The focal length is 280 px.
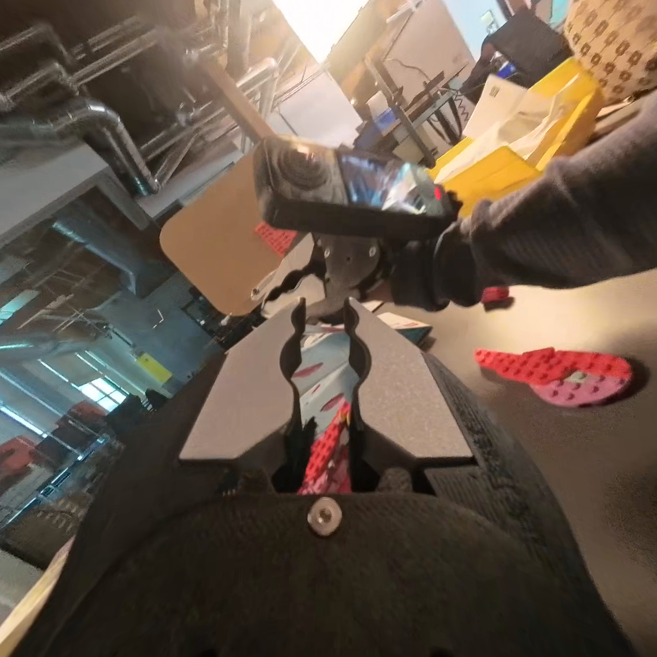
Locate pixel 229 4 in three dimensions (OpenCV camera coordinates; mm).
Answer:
(-830, -2718, 2310)

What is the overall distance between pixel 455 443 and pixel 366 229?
12.2cm

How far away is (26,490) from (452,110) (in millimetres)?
5455

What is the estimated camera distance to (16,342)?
4.246m

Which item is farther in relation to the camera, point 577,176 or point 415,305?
point 415,305

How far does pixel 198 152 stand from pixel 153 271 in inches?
91.20

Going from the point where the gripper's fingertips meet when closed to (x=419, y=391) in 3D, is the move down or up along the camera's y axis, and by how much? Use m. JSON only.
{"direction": "down", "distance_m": 0.034}

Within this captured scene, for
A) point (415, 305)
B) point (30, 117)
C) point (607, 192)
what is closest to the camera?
point (607, 192)

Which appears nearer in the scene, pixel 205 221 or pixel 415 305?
pixel 415 305

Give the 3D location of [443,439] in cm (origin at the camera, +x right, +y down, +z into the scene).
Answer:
(2.8, 2.7, 6.8)

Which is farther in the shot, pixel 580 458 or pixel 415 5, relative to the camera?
pixel 415 5

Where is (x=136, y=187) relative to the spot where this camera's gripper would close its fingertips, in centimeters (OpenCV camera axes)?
(-216.2, -157.3, 294.9)

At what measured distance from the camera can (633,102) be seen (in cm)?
38.2

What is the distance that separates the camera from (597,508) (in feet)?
0.396

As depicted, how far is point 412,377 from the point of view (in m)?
0.086

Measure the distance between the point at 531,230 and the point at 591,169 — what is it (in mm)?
33

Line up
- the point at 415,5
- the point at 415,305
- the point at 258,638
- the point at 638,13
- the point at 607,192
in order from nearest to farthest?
the point at 258,638 → the point at 607,192 → the point at 415,305 → the point at 638,13 → the point at 415,5

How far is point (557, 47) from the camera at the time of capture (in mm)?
1579

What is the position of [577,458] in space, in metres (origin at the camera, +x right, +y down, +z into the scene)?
(0.125, 0.066, 0.139)

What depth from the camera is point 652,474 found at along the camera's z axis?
117mm

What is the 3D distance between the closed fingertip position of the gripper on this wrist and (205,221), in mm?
484

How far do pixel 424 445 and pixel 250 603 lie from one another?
0.045 meters

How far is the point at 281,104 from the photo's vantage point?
15.596 feet

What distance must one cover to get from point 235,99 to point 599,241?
348.4cm

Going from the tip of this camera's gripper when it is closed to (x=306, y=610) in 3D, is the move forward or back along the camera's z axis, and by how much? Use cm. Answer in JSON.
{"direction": "back", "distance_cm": 11.2}

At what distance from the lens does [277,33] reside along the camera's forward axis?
328.1 centimetres

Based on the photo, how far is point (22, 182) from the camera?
2138 millimetres
